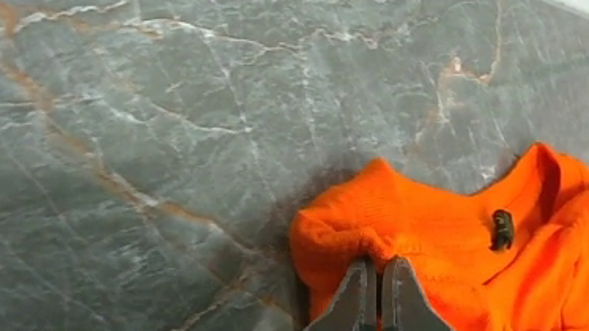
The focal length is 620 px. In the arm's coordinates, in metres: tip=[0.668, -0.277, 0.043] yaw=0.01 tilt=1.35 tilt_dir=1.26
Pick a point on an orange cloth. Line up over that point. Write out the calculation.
Orange cloth: pixel (529, 303)
Where the gripper would land: (312, 283)
Gap right in the picture ≈ 0.120 m
Gap up in the picture ≈ 0.008 m (as if seen from straight overhead; perspective puts the point's pixel below the landing spot)
Picture right, in the arm's axes = (cos(yaw), sin(yaw)) = (cos(0.01), sin(0.01)) = (1.000, 0.010)
Picture up, in the arm's axes = (-sin(yaw), cos(yaw)) = (-0.010, 1.000)
Move = gap right × picture right + gap up × picture up = 0.120 × (1.000, 0.010) + 0.008 × (-0.010, 1.000) = (0.120, 0.009) m
Target = tip + move = (0.668, -0.277) + (0.120, 0.009) = (0.788, -0.268) m
Length of the move = √(0.120² + 0.009²) = 0.120 m
Lined up already (within 0.02 m)? 0.120 ≥ 0.02, so no
